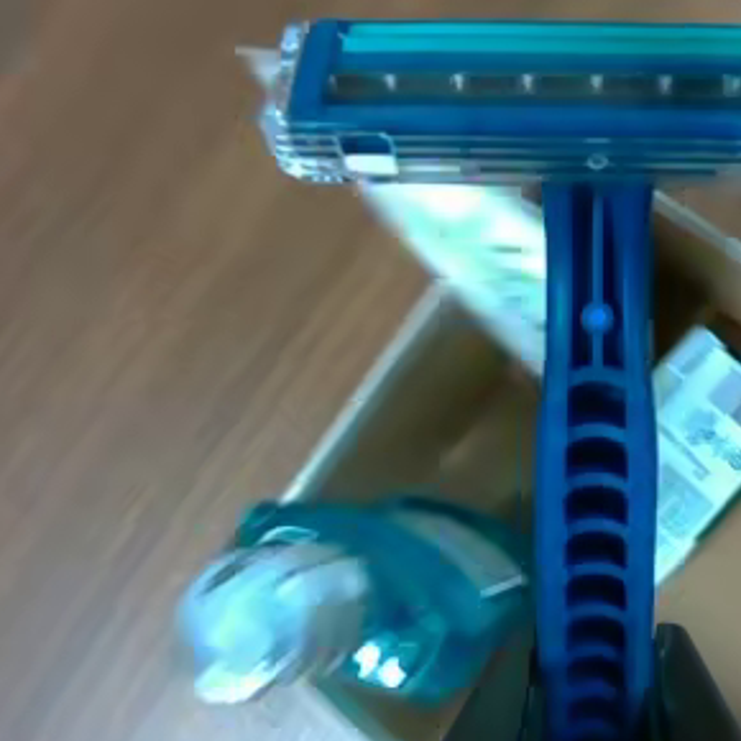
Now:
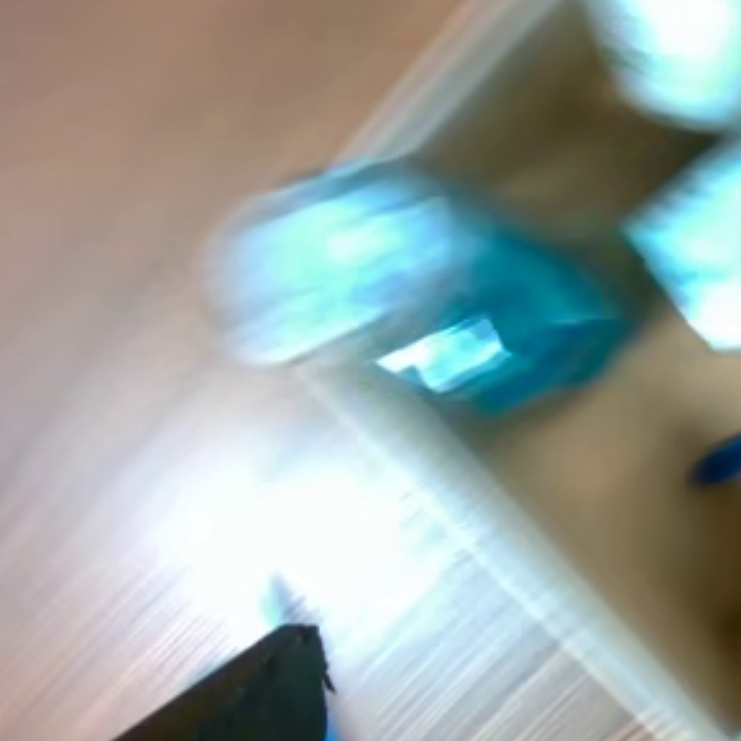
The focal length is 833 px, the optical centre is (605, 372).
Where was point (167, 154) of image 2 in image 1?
[127, 468]
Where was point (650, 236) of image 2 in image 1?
hidden
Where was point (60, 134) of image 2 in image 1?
[28, 463]
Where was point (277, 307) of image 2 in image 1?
[212, 659]
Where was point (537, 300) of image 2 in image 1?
[454, 585]
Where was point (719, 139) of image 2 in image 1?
hidden
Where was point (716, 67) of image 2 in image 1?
hidden
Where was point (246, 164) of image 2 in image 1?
[200, 468]
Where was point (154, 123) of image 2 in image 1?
[114, 442]
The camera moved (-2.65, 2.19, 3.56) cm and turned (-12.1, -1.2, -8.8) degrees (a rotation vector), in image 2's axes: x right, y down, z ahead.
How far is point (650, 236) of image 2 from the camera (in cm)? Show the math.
Same point in image 1: hidden, so can't triangulate
Depth ≈ 28.5 cm
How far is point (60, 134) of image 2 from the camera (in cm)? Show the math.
Same point in image 1: (28, 463)
Lens distortion: too large to triangulate
Depth ≈ 35.5 cm
